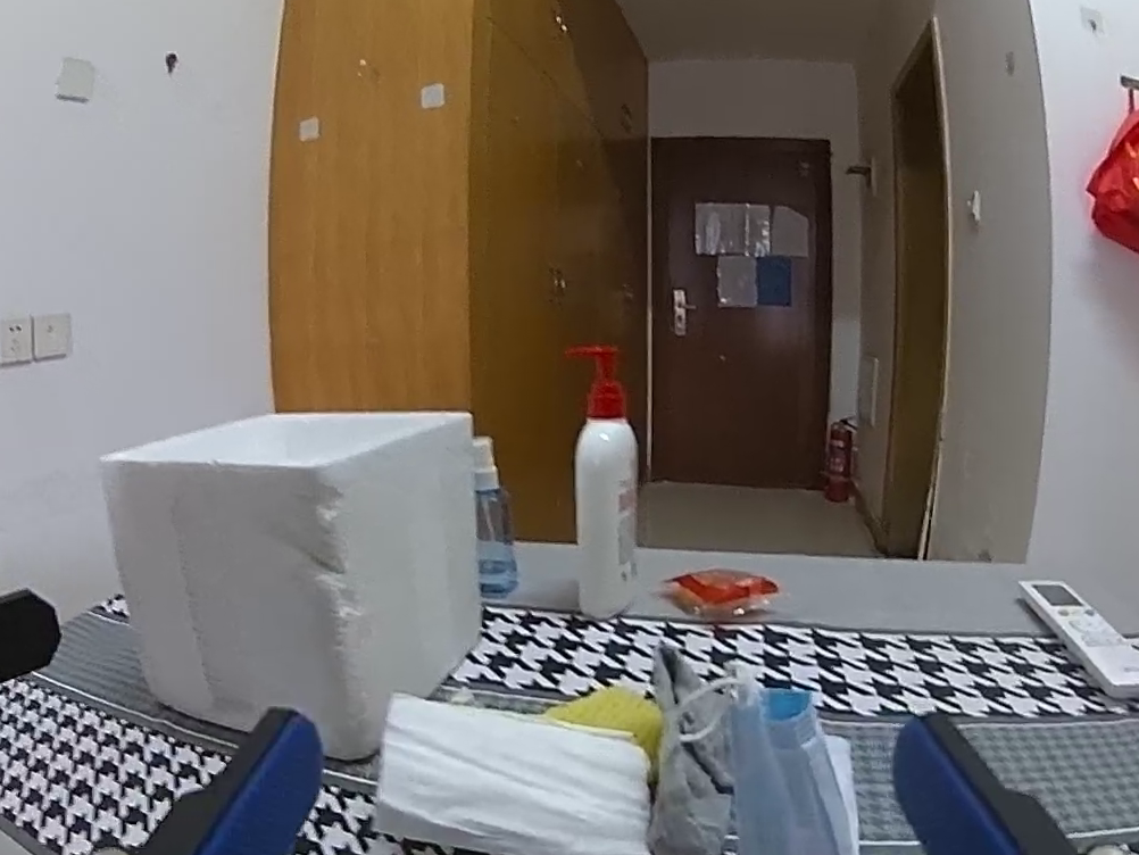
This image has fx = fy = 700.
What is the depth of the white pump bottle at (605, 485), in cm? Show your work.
Physical size: about 19.9 cm
Opposite edges: (600, 344), (611, 616)
Size in the image = sqrt((611 - 600)^2 + (616 - 344)^2) = 272 px
Depth = focal length * physical size / size in the image = 700 * 19.9 / 272 = 51.2 cm
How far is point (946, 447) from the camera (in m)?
1.964
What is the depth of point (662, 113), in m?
3.539
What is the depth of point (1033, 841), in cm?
6.8
